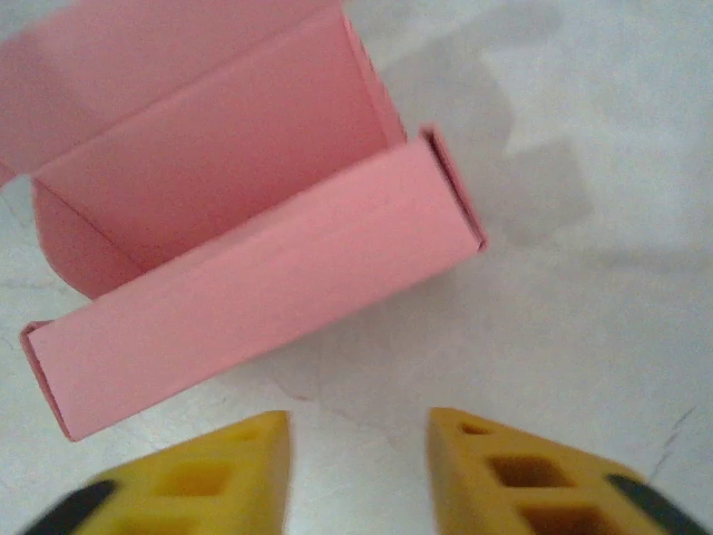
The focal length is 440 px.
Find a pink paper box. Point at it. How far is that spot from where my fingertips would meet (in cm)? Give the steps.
Where the fingertips would meet: at (358, 434), depth ~ 9.3 cm
Pink paper box: at (380, 227), depth ~ 13.1 cm
Ahead = object depth - fingertip depth = 13.1 - 9.3 = 3.8 cm
Right of the fingertips ~ 0.7 cm
Down from the fingertips ~ -4.7 cm
Distance = sqrt(ahead**2 + right**2 + down**2) = sqrt(3.8**2 + 0.7**2 + (-4.7)**2) = 6.1 cm
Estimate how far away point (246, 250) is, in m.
0.138
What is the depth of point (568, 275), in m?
0.215
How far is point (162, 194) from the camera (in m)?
0.198
